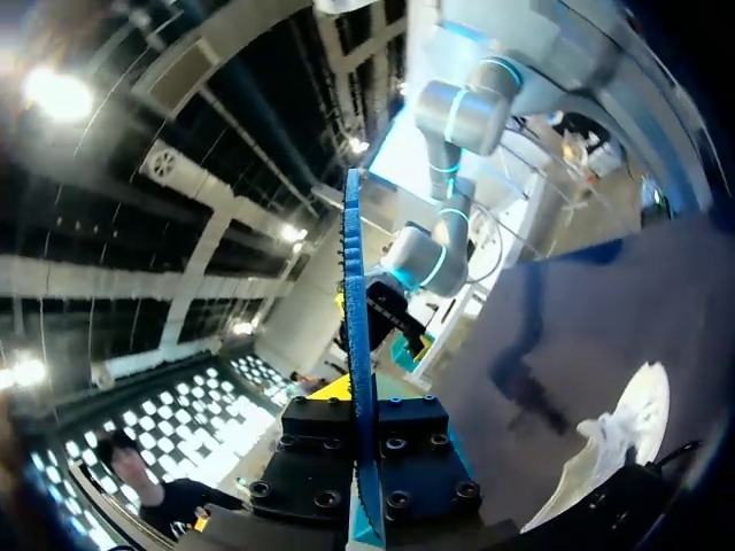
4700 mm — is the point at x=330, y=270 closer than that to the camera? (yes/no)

No.

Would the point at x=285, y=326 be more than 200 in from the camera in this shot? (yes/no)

Yes.

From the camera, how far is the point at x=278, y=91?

Approximately 387.0 cm.

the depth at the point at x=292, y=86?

Approximately 403.7 cm.

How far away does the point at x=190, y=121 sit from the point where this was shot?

Approximately 292.6 cm.

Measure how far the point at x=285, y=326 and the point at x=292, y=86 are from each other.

Approximately 742.0 cm.

